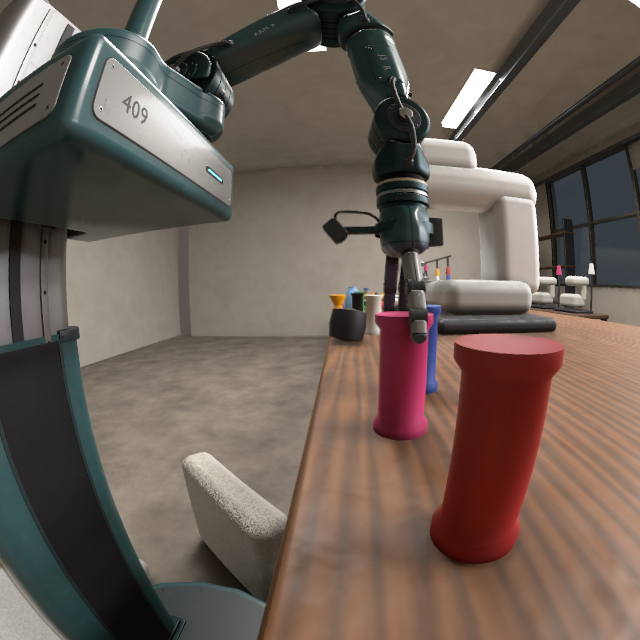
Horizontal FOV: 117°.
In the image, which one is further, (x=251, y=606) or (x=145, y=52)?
(x=251, y=606)

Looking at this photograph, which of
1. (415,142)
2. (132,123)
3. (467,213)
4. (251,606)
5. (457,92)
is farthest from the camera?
(467,213)

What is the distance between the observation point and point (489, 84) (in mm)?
2494

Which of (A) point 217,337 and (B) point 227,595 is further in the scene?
(A) point 217,337

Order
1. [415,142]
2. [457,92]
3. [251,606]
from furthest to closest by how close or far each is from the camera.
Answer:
[457,92] → [251,606] → [415,142]

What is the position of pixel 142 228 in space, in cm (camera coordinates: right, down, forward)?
(-23.6, -12.2, 35.8)

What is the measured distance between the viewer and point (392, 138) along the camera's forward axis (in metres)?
0.288

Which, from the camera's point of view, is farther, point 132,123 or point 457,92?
point 457,92

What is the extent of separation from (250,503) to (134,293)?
5.159 meters

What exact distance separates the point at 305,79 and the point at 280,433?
3.661 metres

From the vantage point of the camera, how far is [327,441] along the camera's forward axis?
1.019ft

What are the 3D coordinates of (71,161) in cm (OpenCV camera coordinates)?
(-15.7, -10.0, 13.6)

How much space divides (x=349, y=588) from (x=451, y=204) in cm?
124.5

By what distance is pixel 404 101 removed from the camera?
0.281 meters

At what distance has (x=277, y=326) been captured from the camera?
6.113 meters

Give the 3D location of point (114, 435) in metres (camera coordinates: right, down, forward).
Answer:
(-1.407, 0.791, 1.724)

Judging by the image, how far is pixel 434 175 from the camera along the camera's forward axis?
40.64 inches

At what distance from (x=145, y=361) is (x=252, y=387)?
2.051 metres

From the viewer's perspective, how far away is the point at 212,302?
615.2cm

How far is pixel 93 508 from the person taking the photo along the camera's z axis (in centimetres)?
29.9

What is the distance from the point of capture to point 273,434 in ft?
6.357

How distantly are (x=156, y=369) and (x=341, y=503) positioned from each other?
391.7 centimetres

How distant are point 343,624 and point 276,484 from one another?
1452 millimetres
